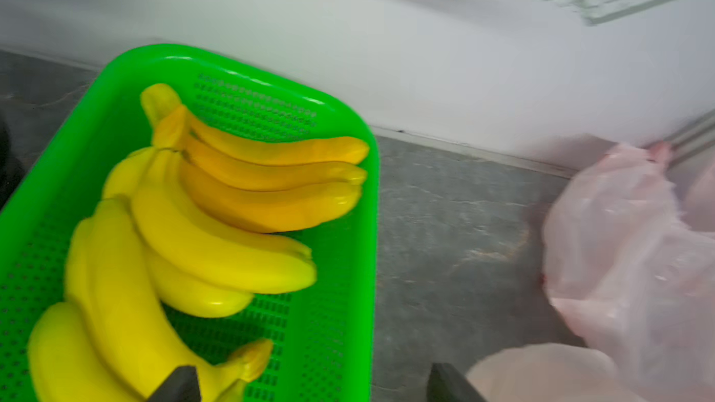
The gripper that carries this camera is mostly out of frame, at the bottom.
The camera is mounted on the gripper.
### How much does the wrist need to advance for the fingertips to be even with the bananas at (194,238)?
6.2 inches

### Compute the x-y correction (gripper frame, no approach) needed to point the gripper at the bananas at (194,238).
3.4 inches left / 2.4 inches down

